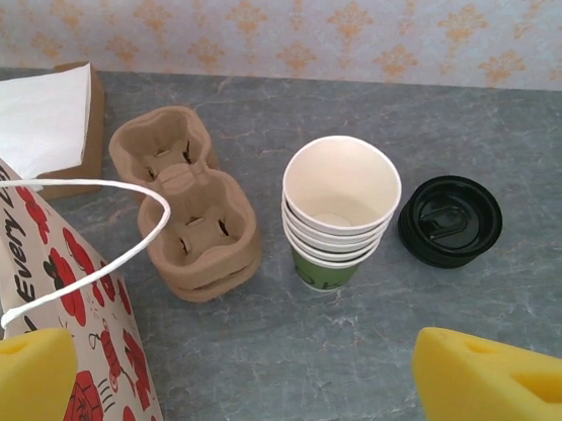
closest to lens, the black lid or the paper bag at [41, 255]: the paper bag
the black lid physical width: 99 millimetres
